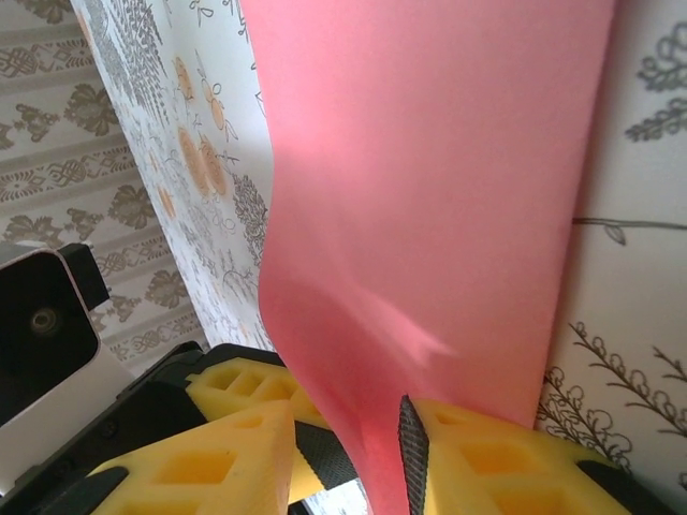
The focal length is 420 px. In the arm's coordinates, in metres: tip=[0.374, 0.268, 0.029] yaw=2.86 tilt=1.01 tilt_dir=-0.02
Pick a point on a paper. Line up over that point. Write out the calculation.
Paper: pixel (429, 161)
Spot straight below the gripper: (405, 384)
Offset right in the picture ≈ -0.002 m
Offset up in the picture ≈ 0.056 m
Picture right, in the arm's axes = (cos(yaw), sin(yaw)) = (cos(2.86), sin(2.86)) = (-0.961, 0.278)
Picture up, in the arm's axes = (-sin(yaw), cos(yaw)) = (-0.278, -0.961)
Move = offset right × picture right + offset up × picture up = -0.002 × (-0.961, 0.278) + 0.056 × (-0.278, -0.961) = (-0.014, -0.054) m
New position = tip + move = (0.374, 0.268) + (-0.014, -0.054) = (0.360, 0.214) m
Length of the move = √((-0.014)² + (-0.054)²) = 0.056 m
Already lined up (within 0.02 m)? 0.056 ≥ 0.02, so no
